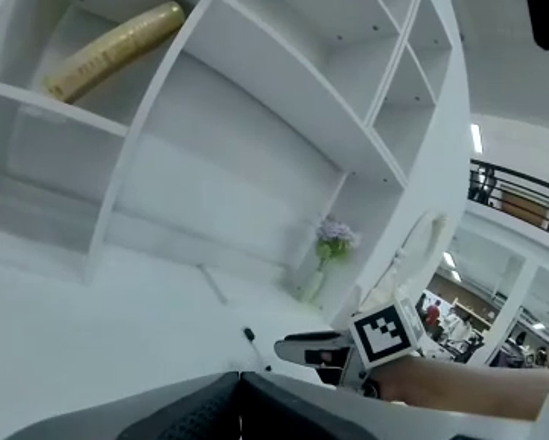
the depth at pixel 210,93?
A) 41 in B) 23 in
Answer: B) 23 in
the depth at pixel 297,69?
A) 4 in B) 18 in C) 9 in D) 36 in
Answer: B) 18 in
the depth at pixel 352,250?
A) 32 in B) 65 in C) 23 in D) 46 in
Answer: A) 32 in
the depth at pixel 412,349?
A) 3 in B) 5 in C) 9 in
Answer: C) 9 in
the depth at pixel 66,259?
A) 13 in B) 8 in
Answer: A) 13 in
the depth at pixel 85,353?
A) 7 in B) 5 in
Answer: A) 7 in
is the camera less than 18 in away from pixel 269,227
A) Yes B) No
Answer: B) No
